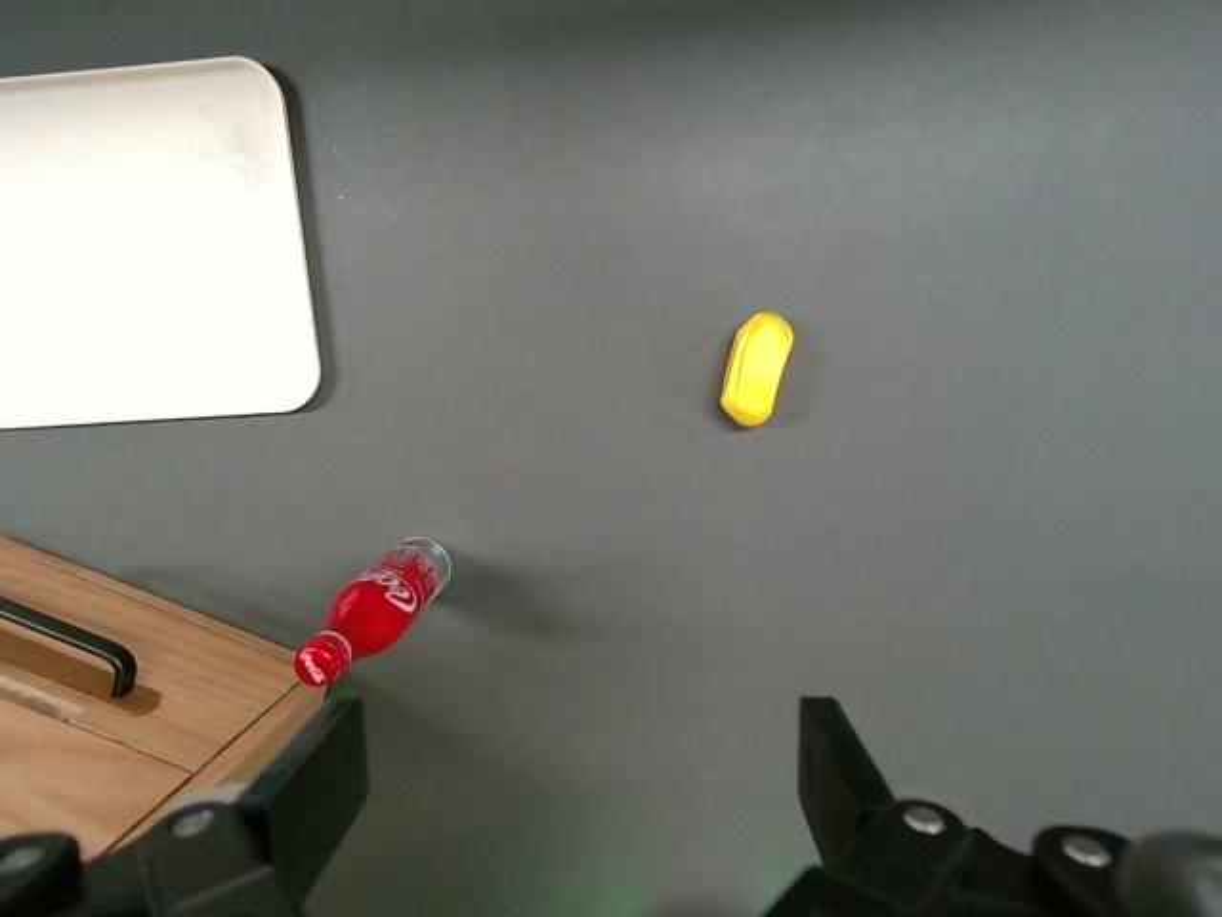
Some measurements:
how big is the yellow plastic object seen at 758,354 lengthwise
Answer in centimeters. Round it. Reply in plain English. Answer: It's 8 centimeters long.
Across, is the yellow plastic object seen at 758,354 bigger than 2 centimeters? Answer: yes
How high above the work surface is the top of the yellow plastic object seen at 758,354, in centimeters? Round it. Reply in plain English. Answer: It reaches 5 centimeters.
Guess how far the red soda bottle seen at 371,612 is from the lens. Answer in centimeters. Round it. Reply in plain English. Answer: Its depth is about 50 centimeters.
